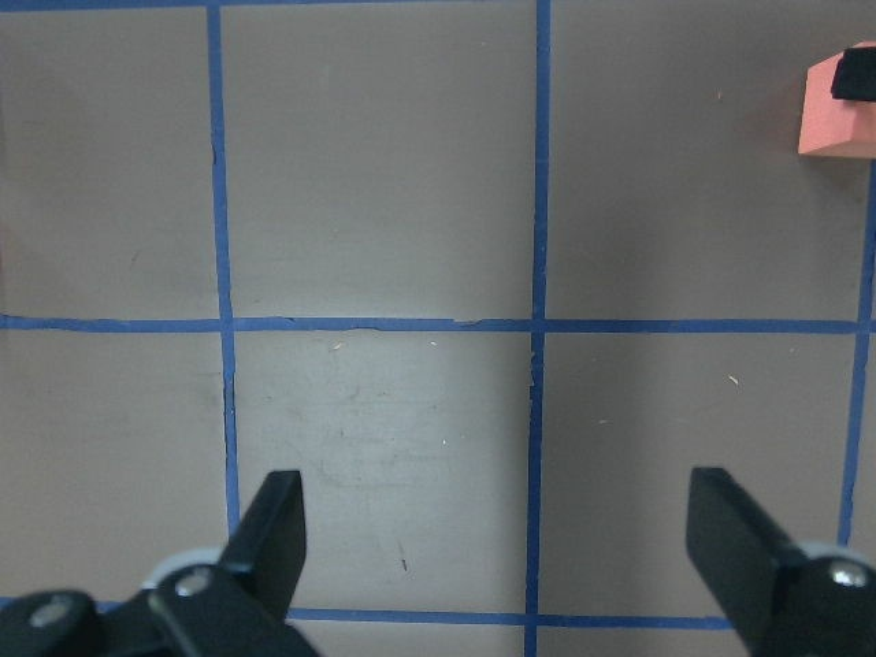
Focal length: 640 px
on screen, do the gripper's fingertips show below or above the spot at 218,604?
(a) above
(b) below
(a) above
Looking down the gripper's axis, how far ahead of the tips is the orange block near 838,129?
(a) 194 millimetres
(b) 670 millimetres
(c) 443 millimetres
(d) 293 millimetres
(d) 293 millimetres
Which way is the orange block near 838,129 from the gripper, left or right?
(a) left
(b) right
(b) right
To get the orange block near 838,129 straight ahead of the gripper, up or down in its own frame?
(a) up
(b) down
(a) up
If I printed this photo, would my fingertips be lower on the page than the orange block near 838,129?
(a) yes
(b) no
(a) yes
